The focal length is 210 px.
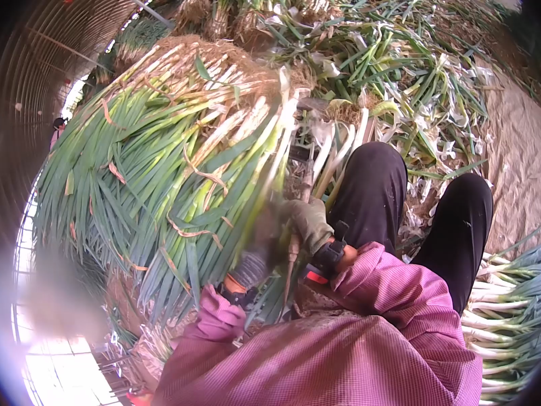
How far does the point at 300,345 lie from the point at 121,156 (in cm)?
70.4

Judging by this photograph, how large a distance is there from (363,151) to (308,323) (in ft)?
1.04

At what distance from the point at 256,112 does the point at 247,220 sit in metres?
0.29

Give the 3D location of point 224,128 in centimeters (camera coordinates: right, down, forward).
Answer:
(-12.8, -20.5, 53.9)

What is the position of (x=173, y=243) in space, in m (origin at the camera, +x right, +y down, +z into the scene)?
(-0.271, 0.114, 0.527)

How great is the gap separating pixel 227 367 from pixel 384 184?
382 millimetres

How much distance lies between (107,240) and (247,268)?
0.54 metres

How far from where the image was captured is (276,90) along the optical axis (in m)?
0.50

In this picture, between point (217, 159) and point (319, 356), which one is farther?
point (217, 159)

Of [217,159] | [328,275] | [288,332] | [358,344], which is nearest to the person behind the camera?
[358,344]

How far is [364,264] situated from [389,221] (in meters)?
0.12

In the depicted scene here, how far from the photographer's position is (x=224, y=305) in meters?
0.35

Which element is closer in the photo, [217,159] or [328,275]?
[328,275]

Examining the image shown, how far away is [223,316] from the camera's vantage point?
13.89 inches

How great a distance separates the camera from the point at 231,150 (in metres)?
0.53

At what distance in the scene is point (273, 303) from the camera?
0.48m

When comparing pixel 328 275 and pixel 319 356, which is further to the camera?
pixel 328 275

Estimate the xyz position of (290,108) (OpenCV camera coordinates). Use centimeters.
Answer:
(5.4, -26.0, 53.0)

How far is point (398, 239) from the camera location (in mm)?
685

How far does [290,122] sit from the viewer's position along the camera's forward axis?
545 mm

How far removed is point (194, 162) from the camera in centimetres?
54.4

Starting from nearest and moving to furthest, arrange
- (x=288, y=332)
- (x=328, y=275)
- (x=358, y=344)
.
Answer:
(x=358, y=344), (x=288, y=332), (x=328, y=275)

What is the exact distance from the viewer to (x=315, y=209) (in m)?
0.37
